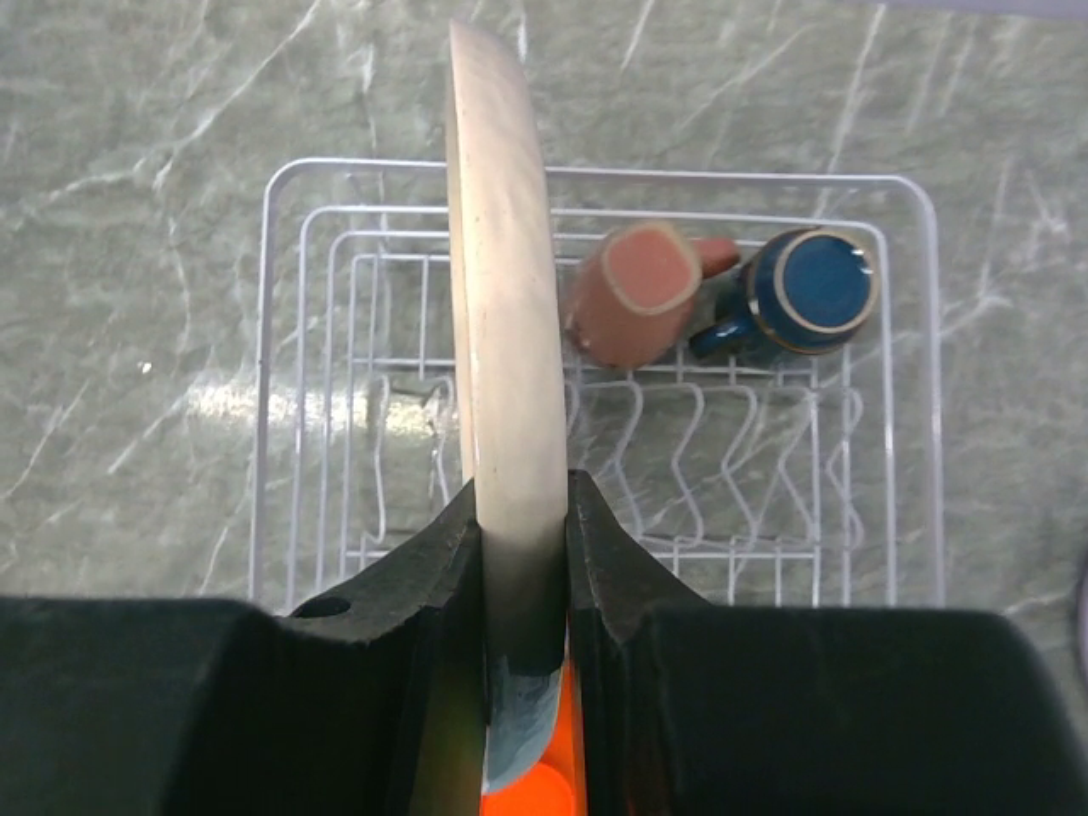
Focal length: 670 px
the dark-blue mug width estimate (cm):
7.8
